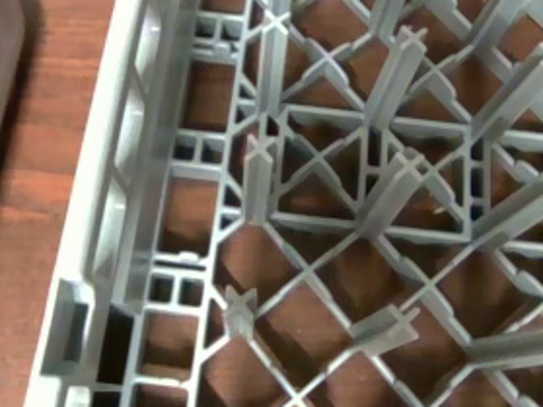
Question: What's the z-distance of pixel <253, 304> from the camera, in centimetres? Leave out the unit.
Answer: 23.3

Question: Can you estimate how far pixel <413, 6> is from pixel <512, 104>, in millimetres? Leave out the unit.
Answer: 90

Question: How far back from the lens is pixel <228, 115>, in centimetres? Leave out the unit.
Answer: 31.8

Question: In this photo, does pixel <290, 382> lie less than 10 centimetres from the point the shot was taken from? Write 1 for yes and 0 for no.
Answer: 0

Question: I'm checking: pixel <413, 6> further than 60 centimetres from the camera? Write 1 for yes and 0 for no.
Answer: 0

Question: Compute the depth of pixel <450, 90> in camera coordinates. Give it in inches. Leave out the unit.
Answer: 12.1

